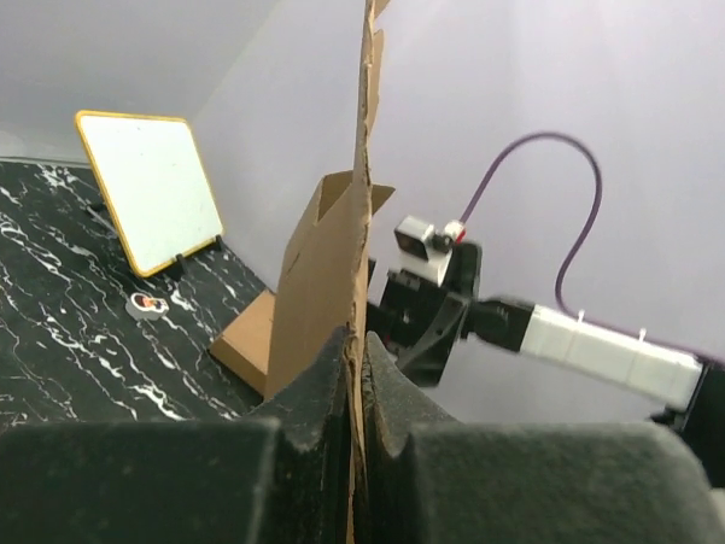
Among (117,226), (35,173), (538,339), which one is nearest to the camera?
(538,339)

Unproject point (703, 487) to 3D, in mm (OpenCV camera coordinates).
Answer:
(23, 14, 31)

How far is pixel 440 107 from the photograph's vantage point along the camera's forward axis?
81.5 centimetres

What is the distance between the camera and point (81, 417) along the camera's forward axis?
424mm

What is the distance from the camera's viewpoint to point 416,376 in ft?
1.60

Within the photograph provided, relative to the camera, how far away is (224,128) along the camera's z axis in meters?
0.93

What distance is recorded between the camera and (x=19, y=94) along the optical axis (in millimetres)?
623

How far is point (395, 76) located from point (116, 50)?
441 millimetres

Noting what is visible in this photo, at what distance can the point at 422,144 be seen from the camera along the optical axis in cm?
83.5

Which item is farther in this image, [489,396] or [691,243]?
[489,396]

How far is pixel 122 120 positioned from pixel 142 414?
1.302 ft

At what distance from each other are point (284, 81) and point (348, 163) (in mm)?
199

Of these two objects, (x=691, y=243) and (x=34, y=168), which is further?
(x=691, y=243)

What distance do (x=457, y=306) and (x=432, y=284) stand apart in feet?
0.14

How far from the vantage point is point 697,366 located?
19.01 inches

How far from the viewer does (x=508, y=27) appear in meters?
0.76

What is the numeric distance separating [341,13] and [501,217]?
1.518 ft

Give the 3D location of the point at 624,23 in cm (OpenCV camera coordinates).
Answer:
(39.4, -37.3, 71.0)

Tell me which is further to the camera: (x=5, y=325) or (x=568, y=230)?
(x=568, y=230)

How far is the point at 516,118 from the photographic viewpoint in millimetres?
780

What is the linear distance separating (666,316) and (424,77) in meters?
0.57

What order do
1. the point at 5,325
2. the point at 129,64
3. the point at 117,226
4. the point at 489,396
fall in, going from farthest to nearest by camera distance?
the point at 489,396 → the point at 129,64 → the point at 117,226 → the point at 5,325

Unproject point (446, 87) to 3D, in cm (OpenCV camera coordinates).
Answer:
(14.3, -31.3, 80.6)
